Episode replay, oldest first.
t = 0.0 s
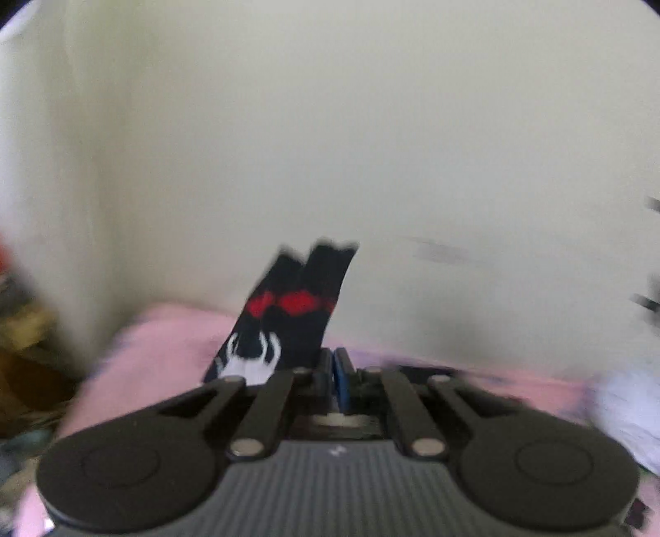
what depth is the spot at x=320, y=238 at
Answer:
roughly 0.387 metres
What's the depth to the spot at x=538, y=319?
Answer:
roughly 0.407 metres
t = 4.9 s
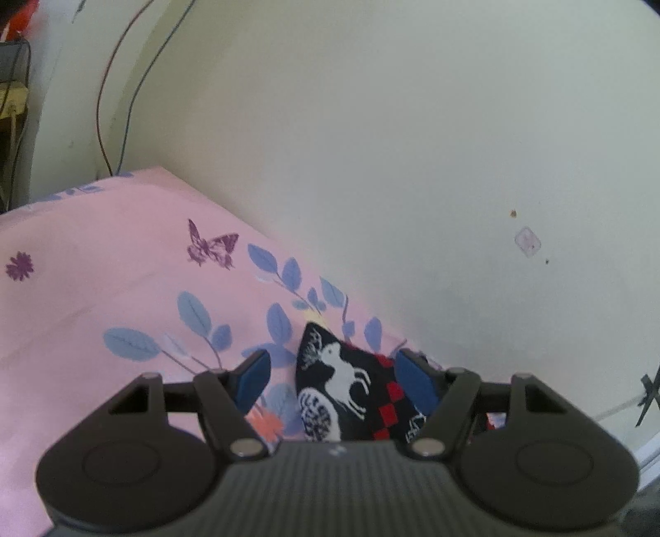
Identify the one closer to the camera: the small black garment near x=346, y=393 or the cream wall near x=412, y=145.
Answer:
the small black garment
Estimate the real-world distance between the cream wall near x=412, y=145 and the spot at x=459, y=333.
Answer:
roughly 0.231 metres
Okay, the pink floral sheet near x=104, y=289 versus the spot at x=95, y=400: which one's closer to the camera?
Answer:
the spot at x=95, y=400
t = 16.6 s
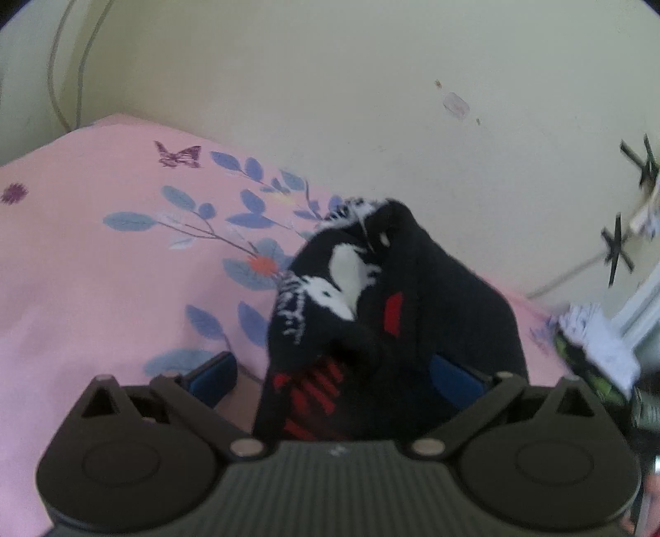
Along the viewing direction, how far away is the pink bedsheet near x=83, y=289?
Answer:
roughly 0.122 metres
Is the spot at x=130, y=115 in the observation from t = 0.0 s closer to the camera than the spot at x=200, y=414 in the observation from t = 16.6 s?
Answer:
no
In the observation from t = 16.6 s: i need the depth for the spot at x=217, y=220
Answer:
roughly 0.249 metres
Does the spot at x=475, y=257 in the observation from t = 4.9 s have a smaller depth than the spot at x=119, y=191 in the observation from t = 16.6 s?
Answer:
no
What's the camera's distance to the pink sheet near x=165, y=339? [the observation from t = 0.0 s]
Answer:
roughly 0.432 metres
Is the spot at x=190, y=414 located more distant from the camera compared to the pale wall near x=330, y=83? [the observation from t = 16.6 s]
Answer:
no
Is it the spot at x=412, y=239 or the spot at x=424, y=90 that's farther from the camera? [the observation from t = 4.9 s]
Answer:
the spot at x=412, y=239
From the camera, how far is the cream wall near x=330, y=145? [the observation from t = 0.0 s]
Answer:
roughly 0.314 metres
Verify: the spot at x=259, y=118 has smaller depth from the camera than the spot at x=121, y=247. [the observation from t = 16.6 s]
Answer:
no
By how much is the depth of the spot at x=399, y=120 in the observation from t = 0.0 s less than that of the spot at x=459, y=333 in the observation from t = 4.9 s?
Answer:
0.075 metres
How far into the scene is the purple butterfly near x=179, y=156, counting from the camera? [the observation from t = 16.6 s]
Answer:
roughly 0.297 metres
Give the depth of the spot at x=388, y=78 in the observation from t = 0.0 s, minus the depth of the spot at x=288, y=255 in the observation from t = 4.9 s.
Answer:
-0.095 metres
